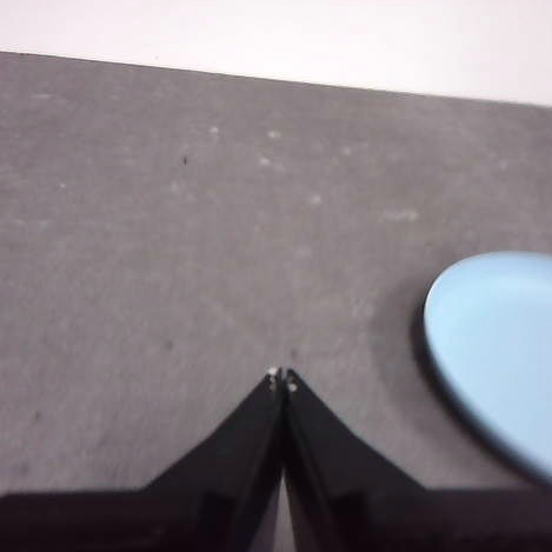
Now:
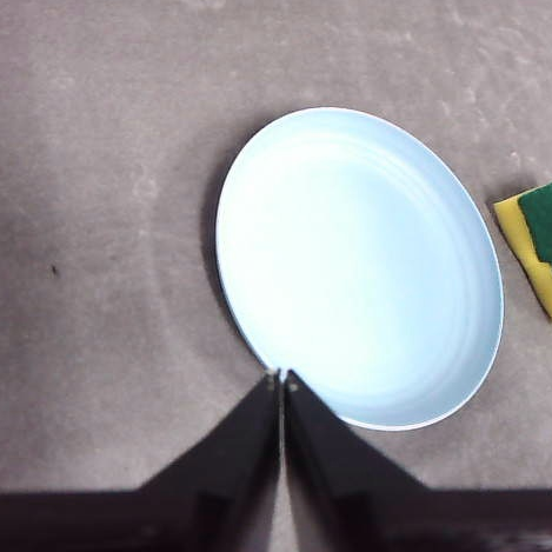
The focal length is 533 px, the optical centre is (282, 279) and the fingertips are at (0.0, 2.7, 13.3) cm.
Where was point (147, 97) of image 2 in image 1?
[362, 261]
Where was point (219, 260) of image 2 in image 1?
[434, 354]
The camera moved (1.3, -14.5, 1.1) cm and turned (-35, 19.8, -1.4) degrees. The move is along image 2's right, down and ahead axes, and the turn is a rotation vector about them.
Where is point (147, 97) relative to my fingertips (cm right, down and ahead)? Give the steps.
Match in image 1: (362, 261)
Lens distortion: small
Without the rotation = (362, 261) rotated by (35, -19.8, 1.4) degrees = (171, -128)
Parallax in y = -128 - 97 = -225 px
Pixels from centre = -128 - 279 = -407 px
Depth = (focal length * move down - pixels from centre * move ahead) / parallax = (533 * (-14.5) - (-407) * 1.1) / (-225) = (-7728.5 - (-447.7)) / (-225) = -7280.8 / (-225) = 32.4 cm
Right of the camera = (x - centre x) * depth / focal length = (147 - 282) * 32.4 / 533 = -8.2 cm
Down from the camera = (y - centre y) * depth / focal length = (97 - 279) * 32.4 / 533 = -11.1 cm
From the fingertips = (right, down, depth) - fingertips = (-8.2, -11.1, 32.4) - (0.0, 2.7, 13.3) = (-8.2, -13.8, 19.1) cm
Between the fingers? no
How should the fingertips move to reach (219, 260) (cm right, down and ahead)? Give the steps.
Match in image 1: (434, 354)
Lens distortion: small
Without the rotation = (434, 354) rotated by (35, -19.8, 1.4) degrees = (248, 9)
Parallax in y = 9 - 260 = -251 px
Pixels from centre = 9 - 279 = -270 px
Depth = (focal length * move down - pixels from centre * move ahead) / parallax = (533 * (-14.5) - (-270) * 1.1) / (-251) = (-7728.5 - (-297)) / (-251) = -7431.5 / (-251) = 29.6 cm
Right of the camera = (x - centre x) * depth / focal length = (219 - 282) * 29.6 / 533 = -3.5 cm
Down from the camera = (y - centre y) * depth / focal length = (260 - 279) * 29.6 / 533 = -1.1 cm
From the fingertips = (right, down, depth) - fingertips = (-3.5, -1.1, 29.6) - (0.0, 2.7, 13.3) = (-3.5, -3.8, 16.3) cm
Between the fingers? no
